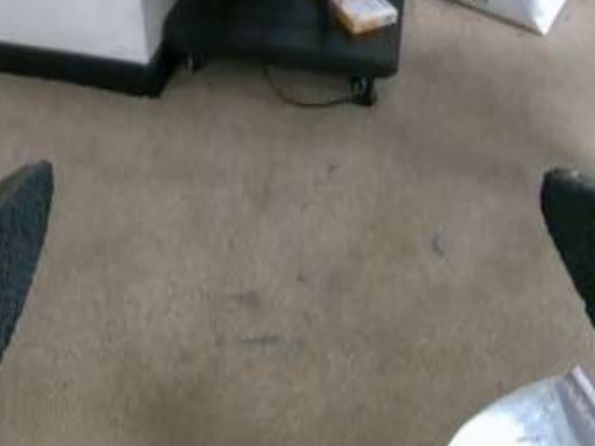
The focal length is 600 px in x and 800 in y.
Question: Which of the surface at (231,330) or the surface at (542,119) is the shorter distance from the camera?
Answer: surface at (231,330)

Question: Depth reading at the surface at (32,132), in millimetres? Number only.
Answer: 953

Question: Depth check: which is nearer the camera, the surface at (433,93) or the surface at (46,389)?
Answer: surface at (46,389)

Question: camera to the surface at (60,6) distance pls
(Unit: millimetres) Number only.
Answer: 974

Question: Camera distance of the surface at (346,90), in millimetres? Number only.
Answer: 1070

